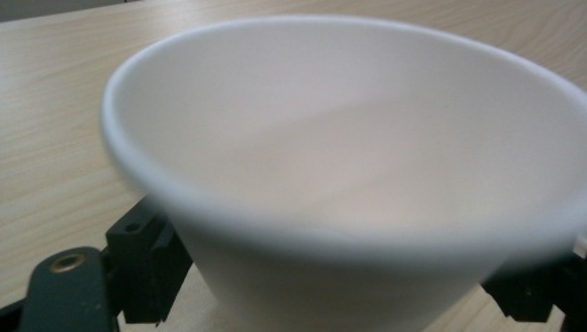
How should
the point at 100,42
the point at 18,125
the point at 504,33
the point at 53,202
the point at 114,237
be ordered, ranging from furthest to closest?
the point at 504,33 → the point at 100,42 → the point at 18,125 → the point at 53,202 → the point at 114,237

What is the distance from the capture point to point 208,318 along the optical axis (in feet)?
0.39

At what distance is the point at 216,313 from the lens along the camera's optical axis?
121 millimetres

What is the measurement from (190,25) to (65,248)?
0.22 m

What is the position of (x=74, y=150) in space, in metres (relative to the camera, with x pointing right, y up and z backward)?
(-0.127, 0.009, -0.173)

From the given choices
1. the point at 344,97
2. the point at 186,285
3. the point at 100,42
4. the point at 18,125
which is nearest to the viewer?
the point at 344,97

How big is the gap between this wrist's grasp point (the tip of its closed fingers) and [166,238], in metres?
0.06

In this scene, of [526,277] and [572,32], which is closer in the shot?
[526,277]

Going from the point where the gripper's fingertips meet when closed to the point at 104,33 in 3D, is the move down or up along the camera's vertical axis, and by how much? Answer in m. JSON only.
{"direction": "up", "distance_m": 0.124}

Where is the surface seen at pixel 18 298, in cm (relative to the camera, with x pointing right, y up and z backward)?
(-10.9, -5.2, -11.9)

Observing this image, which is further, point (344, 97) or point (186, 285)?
point (186, 285)

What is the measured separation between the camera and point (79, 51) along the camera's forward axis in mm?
241

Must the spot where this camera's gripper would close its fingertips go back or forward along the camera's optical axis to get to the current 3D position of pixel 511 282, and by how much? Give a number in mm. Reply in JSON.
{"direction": "back", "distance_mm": 46}

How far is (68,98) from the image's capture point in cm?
20.2

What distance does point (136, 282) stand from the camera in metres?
0.07

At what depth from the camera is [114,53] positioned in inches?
9.56

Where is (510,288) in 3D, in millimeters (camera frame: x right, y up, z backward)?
(50, -28, -69)

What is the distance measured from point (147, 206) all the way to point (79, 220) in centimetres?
9.8

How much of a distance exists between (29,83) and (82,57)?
0.139 ft

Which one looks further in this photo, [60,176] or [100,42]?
[100,42]

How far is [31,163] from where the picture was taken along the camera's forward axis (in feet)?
0.54

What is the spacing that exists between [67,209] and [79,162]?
3.2 cm

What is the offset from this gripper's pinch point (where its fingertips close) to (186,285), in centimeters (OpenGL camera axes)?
(-5.5, -4.3, -1.4)

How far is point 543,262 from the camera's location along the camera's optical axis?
64 mm

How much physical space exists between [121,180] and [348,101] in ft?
0.43

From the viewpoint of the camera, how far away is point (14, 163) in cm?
16.4

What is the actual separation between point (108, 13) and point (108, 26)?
3.0 centimetres
